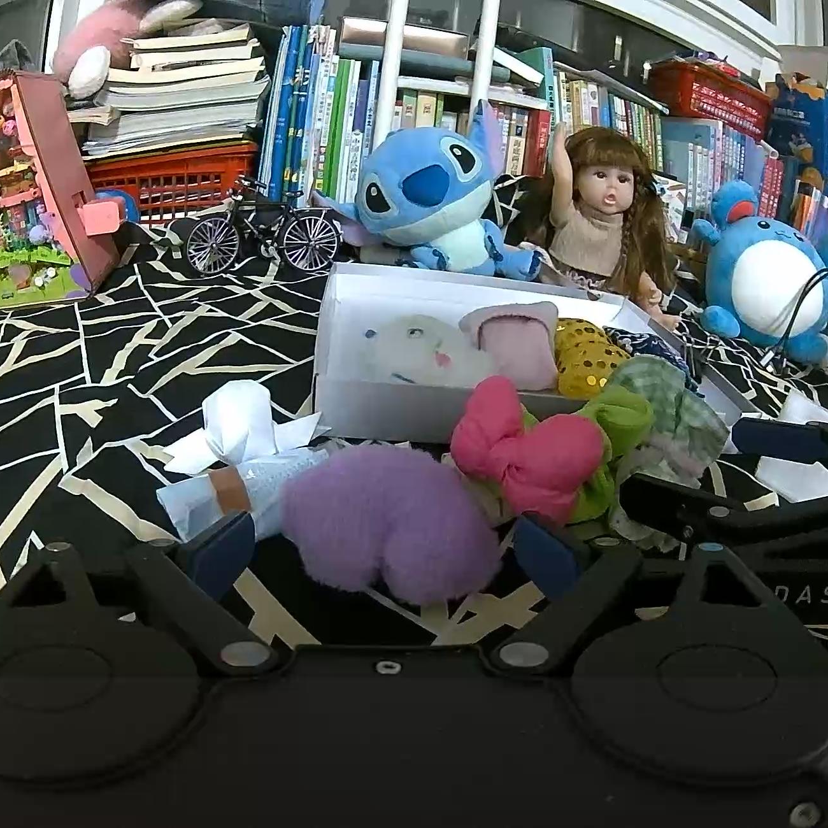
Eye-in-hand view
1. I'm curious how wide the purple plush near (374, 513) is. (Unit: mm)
Roughly 49mm.
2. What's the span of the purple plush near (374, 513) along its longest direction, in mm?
Looks like 80mm.
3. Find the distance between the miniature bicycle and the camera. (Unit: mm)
I'd estimate 516mm.
